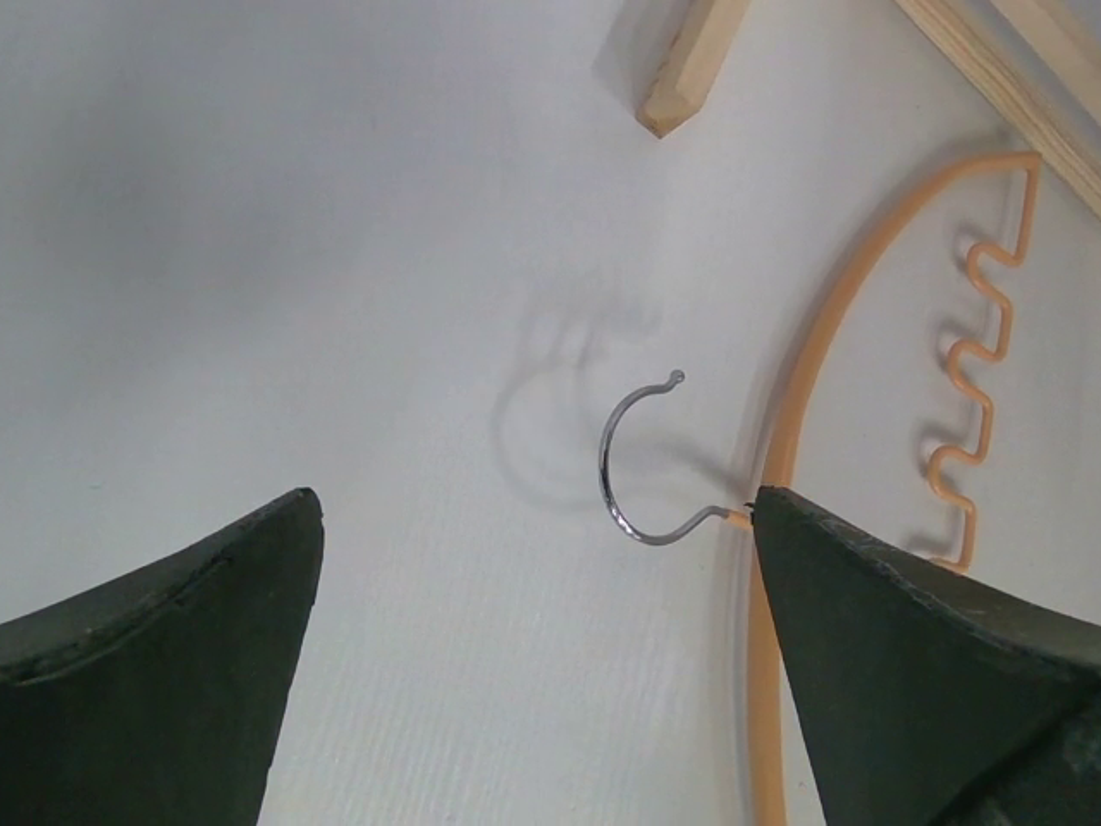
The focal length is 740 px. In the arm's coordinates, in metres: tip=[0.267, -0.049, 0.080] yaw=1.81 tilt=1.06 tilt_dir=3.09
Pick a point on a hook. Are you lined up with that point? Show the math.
Hook: at (676, 534)
Going straight down, the gripper lands at: (425, 502)
Error right in the image ≈ 0.089 m
Error up in the image ≈ -0.011 m
Image right, in the arm's axes = (cos(yaw), sin(yaw)) = (cos(1.81), sin(1.81)) = (-0.237, 0.972)
Image up, in the arm's axes = (-sin(yaw), cos(yaw)) = (-0.972, -0.237)
Move = error right × image right + error up × image up = 0.089 × (-0.237, 0.972) + (-0.011) × (-0.972, -0.237) = (-0.010, 0.089) m
New position = tip + move = (0.267, -0.049) + (-0.010, 0.089) = (0.257, 0.040) m
Distance to move = √((-0.010)² + 0.089²) = 0.090 m
Lined up (within 0.02 m)? 0.090 ≥ 0.02, so no
